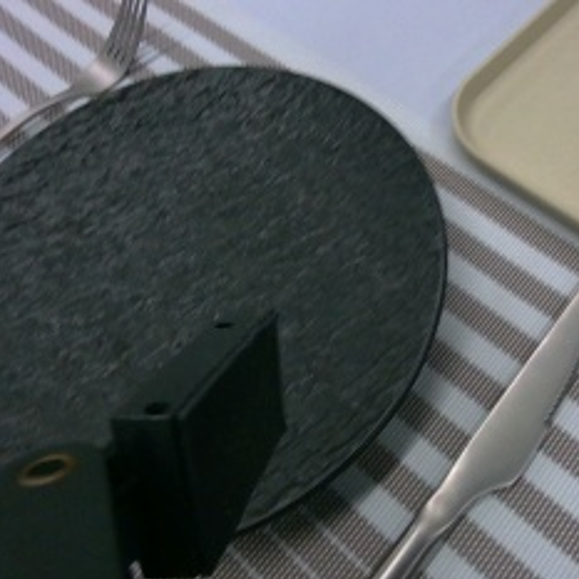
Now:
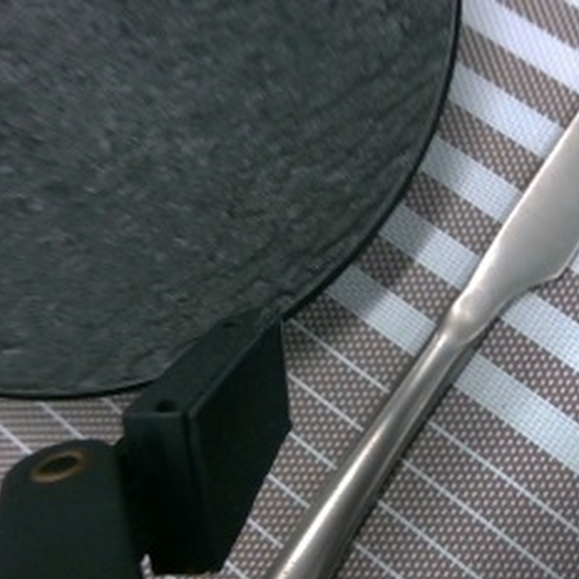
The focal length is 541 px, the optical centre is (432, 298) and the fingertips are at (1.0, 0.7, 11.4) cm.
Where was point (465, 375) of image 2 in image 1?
[434, 564]
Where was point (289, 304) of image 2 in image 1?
[299, 494]
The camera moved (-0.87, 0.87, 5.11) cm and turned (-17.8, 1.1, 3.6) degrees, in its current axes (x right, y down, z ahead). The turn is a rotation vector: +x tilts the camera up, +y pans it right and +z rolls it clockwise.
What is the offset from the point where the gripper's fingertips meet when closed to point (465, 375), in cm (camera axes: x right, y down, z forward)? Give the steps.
Same point in image 1: (434, 564)
Lens distortion: small
Without the rotation = (434, 564) rotated by (17.8, -1.1, -3.6) degrees = (434, 378)
Parallax in x = 434 - 465 = -31 px
Pixels from centre = 434 - 432 = 2 px
Depth = (focal length * move right - pixels from centre * move ahead) / parallax = (541 * (-0.87) - 2 * 5.11) / (-31) = (-470.67 - 10.22) / (-31) = -480.89 / (-31) = 15.5 cm
Right of the camera = (x - centre x) * depth / focal length = (465 - 432) * 15.5 / 541 = 0.9 cm
Down from the camera = (y - centre y) * depth / focal length = (375 - 298) * 15.5 / 541 = 2.2 cm
From the fingertips = (right, down, depth) - fingertips = (0.9, 2.2, 15.5) - (1.0, 0.7, 11.4) = (-0.1, 1.5, 4.1) cm
Between the fingers? no
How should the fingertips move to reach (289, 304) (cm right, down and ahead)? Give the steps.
Same point in image 1: (299, 494)
Lens distortion: small, but the shift is too small to rely on once the turn is undone
Depth by eye ≈ 14.0 cm
Right of the camera = (x - centre x) * depth / focal length = (289 - 432) * 14.0 / 541 = -3.7 cm
Down from the camera = (y - centre y) * depth / focal length = (304 - 298) * 14.0 / 541 = 0.2 cm
From the fingertips = (right, down, depth) - fingertips = (-3.7, 0.2, 14.0) - (1.0, 0.7, 11.4) = (-4.7, -0.5, 2.6) cm
Between the fingers? no
